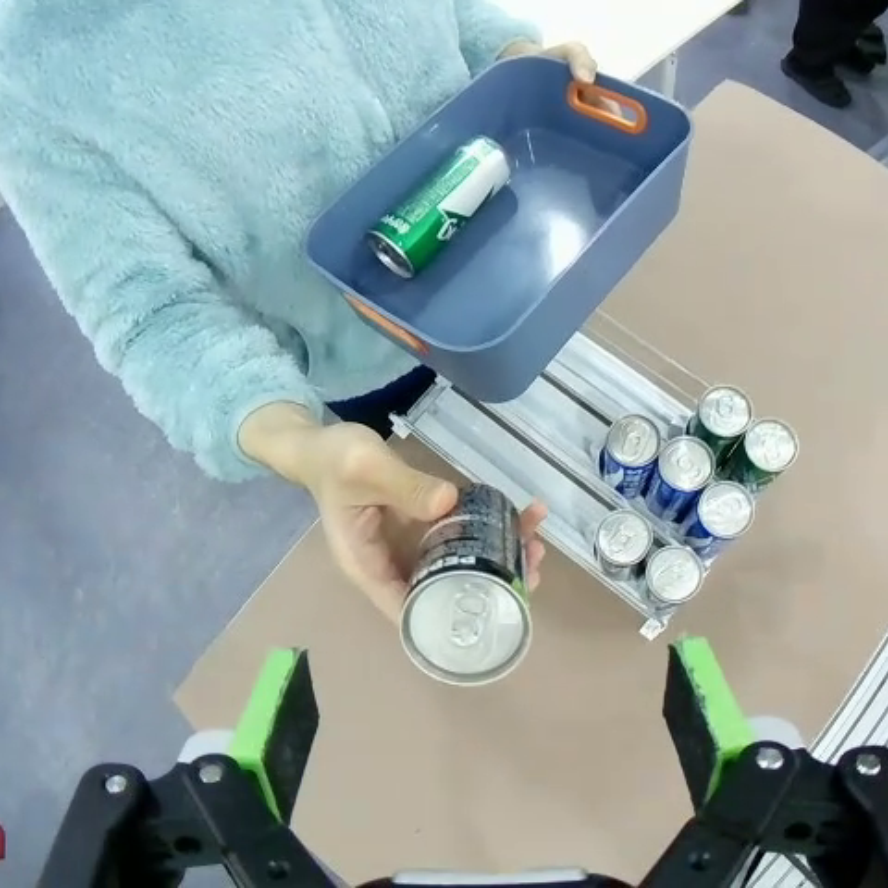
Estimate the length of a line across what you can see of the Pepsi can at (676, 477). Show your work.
Actual span ≈ 4.4 cm
Edges: (657, 468), (700, 489)
Apparent span = sqrt((700 - 657)^2 + (489 - 468)^2) = 48 px
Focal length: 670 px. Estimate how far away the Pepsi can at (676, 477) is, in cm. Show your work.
Distance = focal length * actual span / apparent span = 670 * 4.4 / 48 = 61.4 cm
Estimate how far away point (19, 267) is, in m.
2.195
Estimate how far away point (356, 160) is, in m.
0.541
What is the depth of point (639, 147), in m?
0.532
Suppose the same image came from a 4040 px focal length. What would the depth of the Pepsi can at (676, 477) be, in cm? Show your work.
Distance = focal length * actual span / apparent span = 4040 * 4.4 / 48 = 370.3 cm
